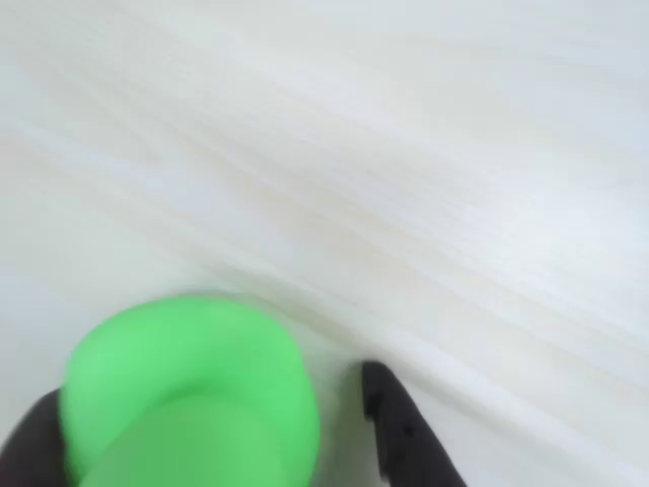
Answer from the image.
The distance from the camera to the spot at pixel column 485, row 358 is 12.2 centimetres.
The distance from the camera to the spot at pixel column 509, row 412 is 11.8 centimetres.
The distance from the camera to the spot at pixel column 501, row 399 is 11.9 centimetres.
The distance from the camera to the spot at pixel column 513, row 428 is 11.6 centimetres.
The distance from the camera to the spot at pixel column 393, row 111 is 15.0 centimetres.
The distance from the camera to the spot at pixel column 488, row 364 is 12.2 centimetres.
